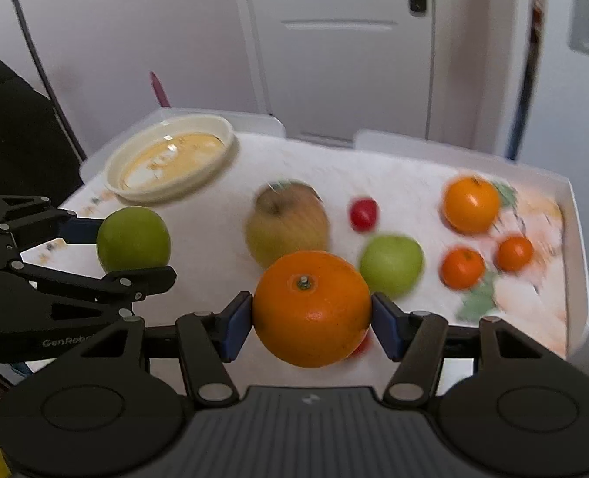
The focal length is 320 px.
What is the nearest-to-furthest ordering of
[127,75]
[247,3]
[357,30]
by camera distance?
[127,75]
[357,30]
[247,3]

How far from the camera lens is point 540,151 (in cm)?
32.4

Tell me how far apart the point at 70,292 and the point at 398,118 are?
1304mm

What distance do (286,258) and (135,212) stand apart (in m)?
0.117

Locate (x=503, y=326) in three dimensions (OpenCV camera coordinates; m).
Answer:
(0.060, 0.026, 0.078)

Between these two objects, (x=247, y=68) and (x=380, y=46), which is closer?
(x=380, y=46)

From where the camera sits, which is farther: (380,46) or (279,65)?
(279,65)

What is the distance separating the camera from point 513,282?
23.8 centimetres

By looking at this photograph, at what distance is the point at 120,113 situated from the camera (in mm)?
886

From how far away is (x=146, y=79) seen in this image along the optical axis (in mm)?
924

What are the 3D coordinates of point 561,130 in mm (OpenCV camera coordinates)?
(334, -131, 287)

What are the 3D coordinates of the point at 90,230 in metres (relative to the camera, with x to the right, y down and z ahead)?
(-0.144, -0.004, 0.197)

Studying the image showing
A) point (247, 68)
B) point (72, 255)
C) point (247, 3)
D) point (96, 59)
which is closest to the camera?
point (72, 255)

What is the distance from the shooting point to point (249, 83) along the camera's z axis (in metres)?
1.393

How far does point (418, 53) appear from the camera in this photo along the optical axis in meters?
0.967

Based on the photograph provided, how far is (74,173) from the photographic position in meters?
0.696

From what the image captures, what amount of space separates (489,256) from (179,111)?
1.680 feet

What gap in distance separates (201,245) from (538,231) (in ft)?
1.149

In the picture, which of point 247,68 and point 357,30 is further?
point 247,68

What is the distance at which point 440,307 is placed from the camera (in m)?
0.238

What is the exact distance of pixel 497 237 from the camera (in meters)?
0.275

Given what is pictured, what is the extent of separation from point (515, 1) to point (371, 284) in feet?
1.131

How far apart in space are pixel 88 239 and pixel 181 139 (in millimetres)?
330
